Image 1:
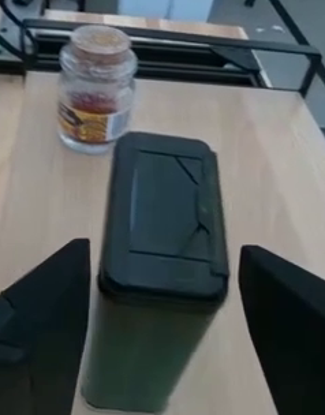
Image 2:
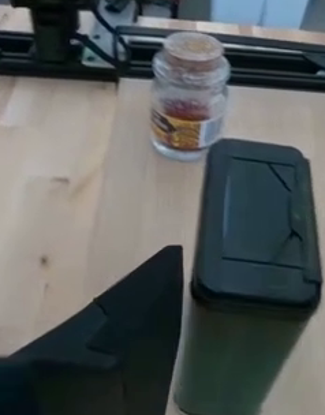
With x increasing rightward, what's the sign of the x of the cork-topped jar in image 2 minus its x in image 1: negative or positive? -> Positive.
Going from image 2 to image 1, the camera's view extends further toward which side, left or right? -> Right.
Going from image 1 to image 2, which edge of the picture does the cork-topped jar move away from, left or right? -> Left.
